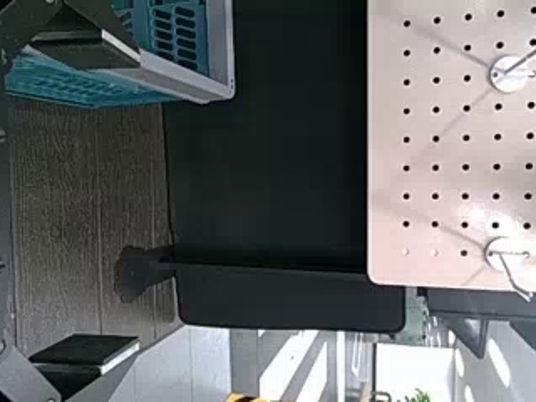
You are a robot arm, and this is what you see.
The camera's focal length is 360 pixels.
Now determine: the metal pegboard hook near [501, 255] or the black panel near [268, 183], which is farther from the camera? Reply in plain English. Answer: Probably the black panel.
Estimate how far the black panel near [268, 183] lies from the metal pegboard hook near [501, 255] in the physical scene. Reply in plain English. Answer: roughly 0.259 m
